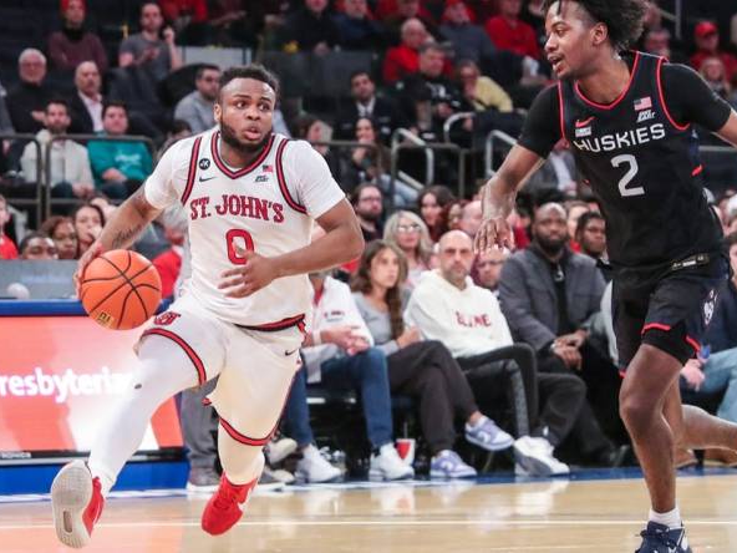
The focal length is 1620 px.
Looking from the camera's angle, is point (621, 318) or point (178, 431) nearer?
point (621, 318)

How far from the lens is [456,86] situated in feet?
56.3

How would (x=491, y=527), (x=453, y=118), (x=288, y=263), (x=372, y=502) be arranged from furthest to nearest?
(x=453, y=118), (x=372, y=502), (x=491, y=527), (x=288, y=263)

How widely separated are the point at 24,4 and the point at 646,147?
38.8 feet

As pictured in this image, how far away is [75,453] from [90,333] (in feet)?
2.45

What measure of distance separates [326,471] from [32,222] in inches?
186

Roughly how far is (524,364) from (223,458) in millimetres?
4269

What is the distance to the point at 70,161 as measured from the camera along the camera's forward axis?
14.1 m

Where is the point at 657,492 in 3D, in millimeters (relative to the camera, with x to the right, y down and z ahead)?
(1140, 851, 6365)

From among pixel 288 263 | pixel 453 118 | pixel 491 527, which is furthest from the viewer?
pixel 453 118

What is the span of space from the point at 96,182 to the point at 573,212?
4.18m

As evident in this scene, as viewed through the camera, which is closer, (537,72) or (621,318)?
(621,318)

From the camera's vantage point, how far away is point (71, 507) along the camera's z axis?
604cm

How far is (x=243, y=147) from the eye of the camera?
699 centimetres

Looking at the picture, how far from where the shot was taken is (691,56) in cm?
2035

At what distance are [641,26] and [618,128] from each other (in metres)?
0.49

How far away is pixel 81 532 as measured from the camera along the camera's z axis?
19.9 ft

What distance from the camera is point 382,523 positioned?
7984 mm

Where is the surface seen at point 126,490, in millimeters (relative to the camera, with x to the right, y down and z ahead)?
(-1466, 1292, 9811)

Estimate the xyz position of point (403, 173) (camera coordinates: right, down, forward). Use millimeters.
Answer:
(356, -1031, 16247)

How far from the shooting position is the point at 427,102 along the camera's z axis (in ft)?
54.7

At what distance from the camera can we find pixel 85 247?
11918mm
